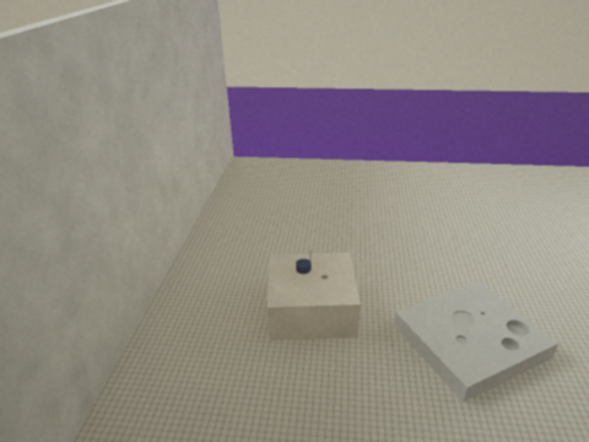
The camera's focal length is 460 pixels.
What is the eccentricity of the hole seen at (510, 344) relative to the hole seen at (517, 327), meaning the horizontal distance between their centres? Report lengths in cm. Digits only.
5
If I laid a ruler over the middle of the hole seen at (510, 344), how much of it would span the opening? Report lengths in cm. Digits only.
3
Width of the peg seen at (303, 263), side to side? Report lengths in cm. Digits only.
3
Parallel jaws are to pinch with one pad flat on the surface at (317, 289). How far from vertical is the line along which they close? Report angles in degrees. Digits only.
0
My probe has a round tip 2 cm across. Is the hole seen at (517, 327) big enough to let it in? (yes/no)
Yes.
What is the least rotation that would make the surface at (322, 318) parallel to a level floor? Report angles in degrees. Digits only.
90
